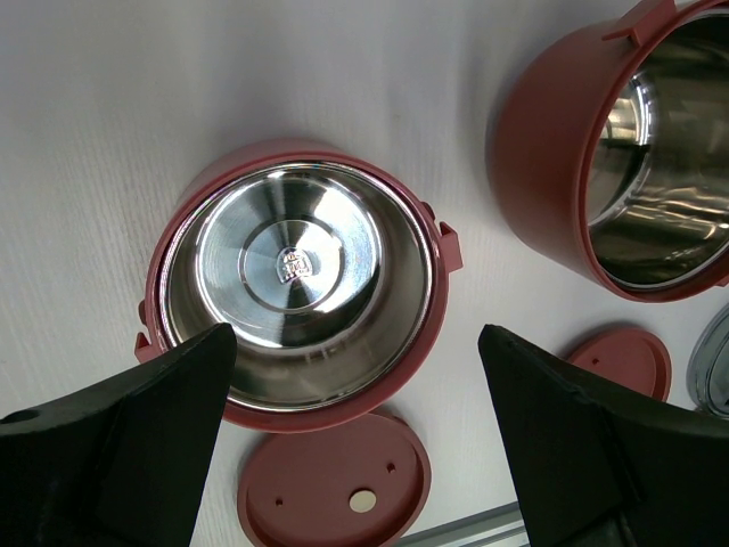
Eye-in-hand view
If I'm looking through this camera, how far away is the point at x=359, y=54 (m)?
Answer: about 0.237 m
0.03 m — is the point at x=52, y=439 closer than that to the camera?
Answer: no
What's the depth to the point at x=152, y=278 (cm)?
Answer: about 19.1 cm
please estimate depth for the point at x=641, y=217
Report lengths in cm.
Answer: about 28.1 cm
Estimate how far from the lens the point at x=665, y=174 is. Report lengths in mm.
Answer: about 271 mm
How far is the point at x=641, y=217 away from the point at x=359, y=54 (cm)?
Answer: about 20.2 cm
